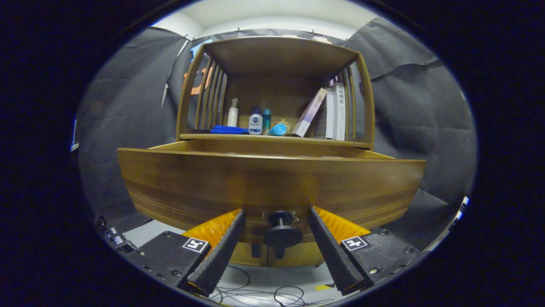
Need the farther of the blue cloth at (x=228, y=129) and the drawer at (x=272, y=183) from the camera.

the blue cloth

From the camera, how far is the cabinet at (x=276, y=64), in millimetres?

461 millimetres

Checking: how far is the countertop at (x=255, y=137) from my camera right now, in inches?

12 inches

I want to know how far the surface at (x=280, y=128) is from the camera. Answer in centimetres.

33 centimetres

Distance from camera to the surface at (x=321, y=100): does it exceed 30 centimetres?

yes

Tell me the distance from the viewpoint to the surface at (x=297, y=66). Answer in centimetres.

47 centimetres

